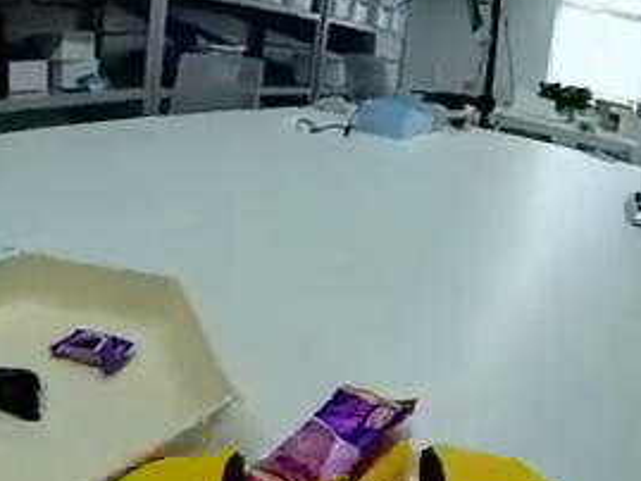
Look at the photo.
Which one is more in the foreground, the spot at [532, 386] or the spot at [253, 432]?
=> The spot at [253, 432].
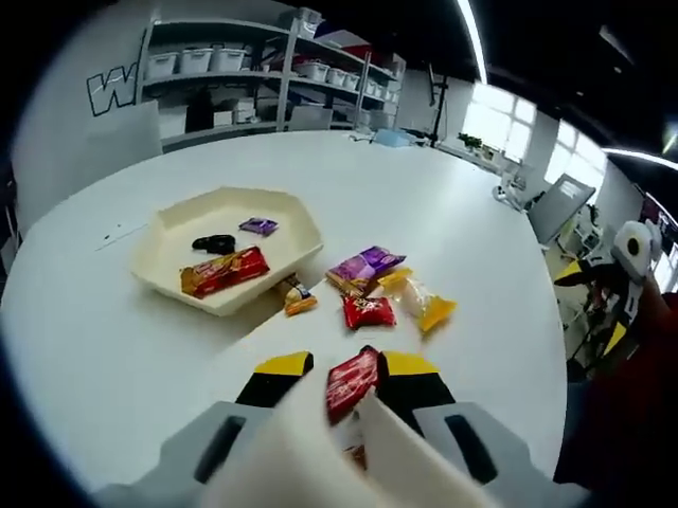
Which one is more in the foreground, the spot at [509, 158] or the spot at [388, 72]?
=> The spot at [388, 72].
